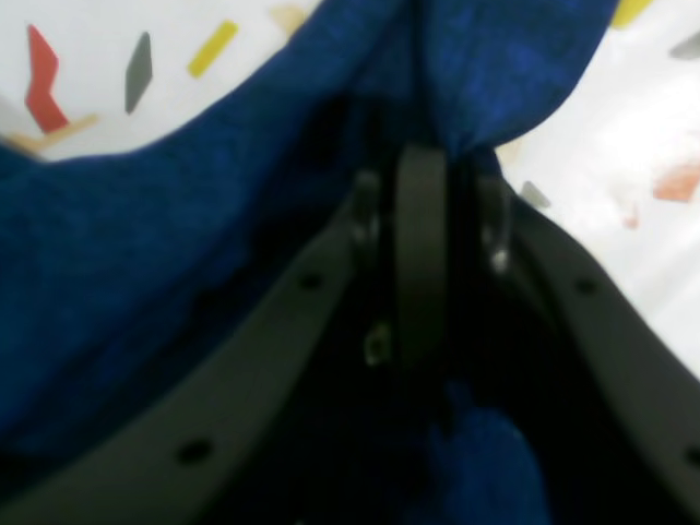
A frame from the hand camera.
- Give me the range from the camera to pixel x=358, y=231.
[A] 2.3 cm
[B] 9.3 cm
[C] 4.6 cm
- [B]
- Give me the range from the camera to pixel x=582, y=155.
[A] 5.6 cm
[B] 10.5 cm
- [B]
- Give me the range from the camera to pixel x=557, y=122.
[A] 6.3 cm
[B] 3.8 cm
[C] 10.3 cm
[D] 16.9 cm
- [C]
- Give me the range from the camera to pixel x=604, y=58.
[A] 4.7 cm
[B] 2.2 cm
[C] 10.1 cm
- [C]
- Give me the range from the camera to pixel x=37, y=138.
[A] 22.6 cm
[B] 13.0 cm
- [B]
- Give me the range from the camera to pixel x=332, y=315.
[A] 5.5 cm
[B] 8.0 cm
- [B]
